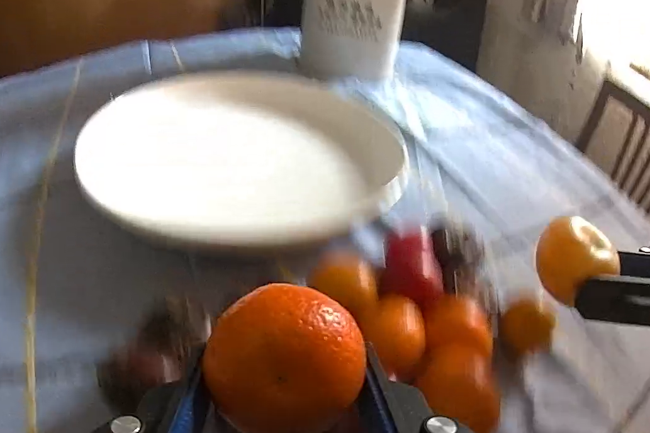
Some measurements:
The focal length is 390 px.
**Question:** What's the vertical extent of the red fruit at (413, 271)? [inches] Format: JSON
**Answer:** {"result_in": 1.3}

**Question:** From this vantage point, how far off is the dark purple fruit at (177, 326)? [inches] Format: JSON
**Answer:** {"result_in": 6.6}

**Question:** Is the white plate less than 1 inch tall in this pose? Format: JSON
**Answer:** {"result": false}

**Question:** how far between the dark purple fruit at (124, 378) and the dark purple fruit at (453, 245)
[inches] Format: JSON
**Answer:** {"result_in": 8.0}

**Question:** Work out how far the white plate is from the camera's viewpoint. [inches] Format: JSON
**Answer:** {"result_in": 11.9}

